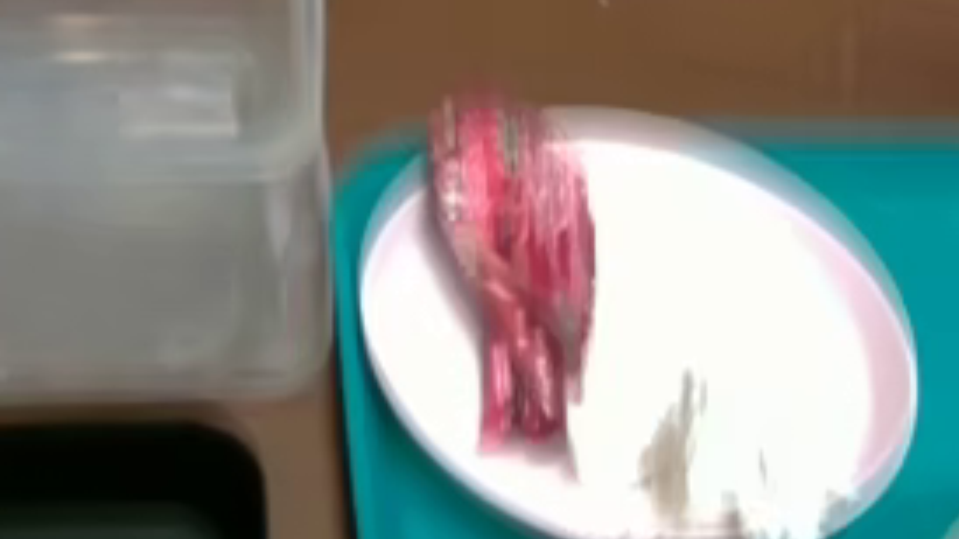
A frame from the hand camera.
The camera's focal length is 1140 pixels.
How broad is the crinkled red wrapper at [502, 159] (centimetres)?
I'd say 4.6 centimetres.
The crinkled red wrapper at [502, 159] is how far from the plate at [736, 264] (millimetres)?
It's about 97 millimetres.
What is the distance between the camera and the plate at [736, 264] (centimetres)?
Estimated at 41.7 centimetres.
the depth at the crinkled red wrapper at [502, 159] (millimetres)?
Maybe 399 millimetres.
